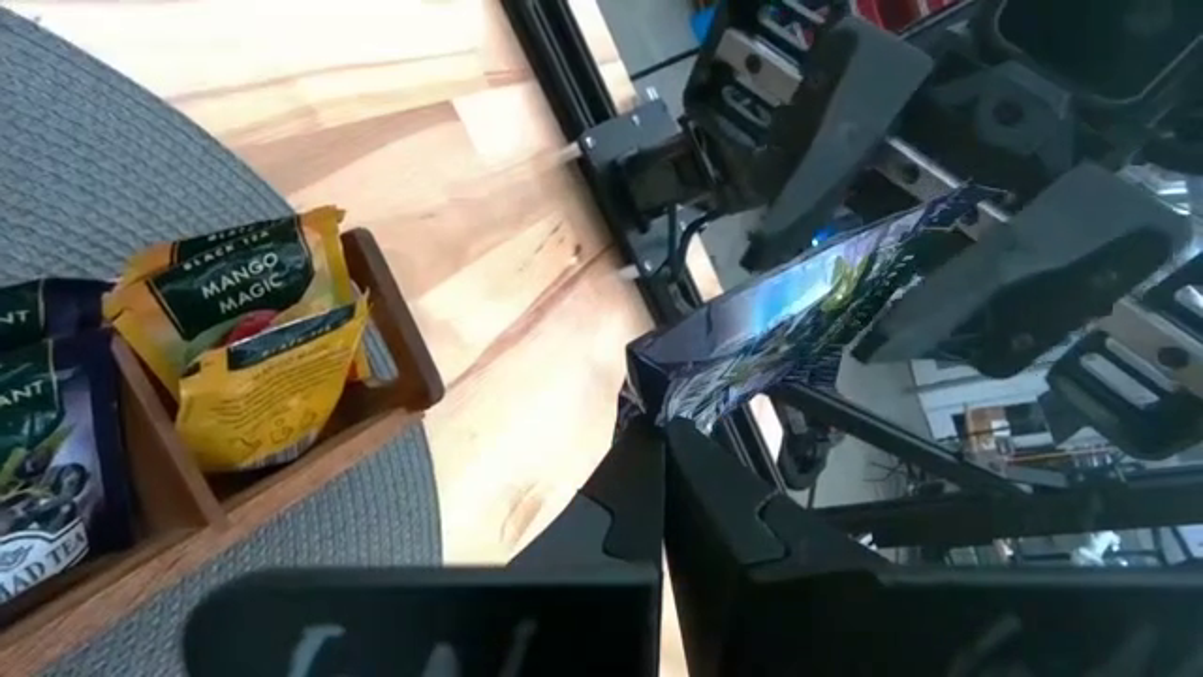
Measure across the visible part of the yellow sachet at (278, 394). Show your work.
True span: about 5.3 cm
Opposite edges: (177, 430), (346, 372)
Span in pixels = sqrt((346 - 177)^2 + (430 - 372)^2) = 179 px
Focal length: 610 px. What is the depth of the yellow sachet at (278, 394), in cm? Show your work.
Depth = focal length * true span / span in pixels = 610 * 5.3 / 179 = 18.1 cm
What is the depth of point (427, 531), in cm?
28.3
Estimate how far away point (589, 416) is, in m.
0.420
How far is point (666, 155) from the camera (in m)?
0.476
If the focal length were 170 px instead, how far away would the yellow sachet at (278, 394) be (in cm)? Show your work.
Depth = focal length * true span / span in pixels = 170 * 5.3 / 179 = 5.0 cm
